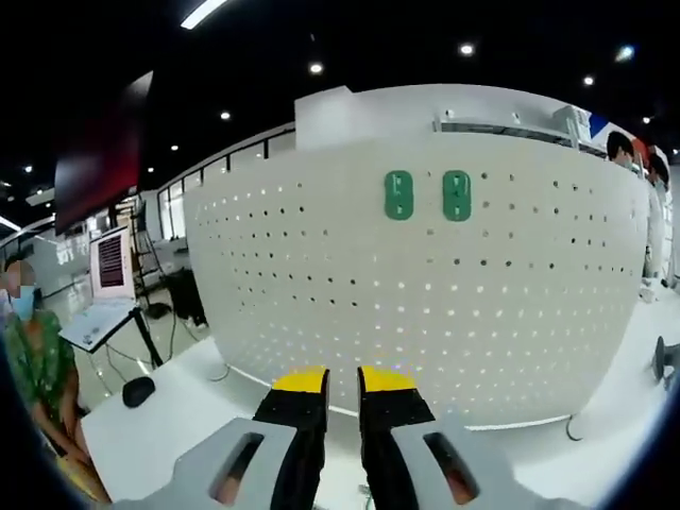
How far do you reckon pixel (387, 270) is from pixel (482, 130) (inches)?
about 89.2 inches

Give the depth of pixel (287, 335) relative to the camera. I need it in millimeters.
about 294 millimeters

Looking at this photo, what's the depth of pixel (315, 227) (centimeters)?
about 23.0 centimeters

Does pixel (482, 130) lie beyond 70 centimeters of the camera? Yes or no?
yes

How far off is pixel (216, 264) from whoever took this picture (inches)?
about 12.5 inches

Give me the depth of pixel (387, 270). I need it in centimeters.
about 21.3 centimeters

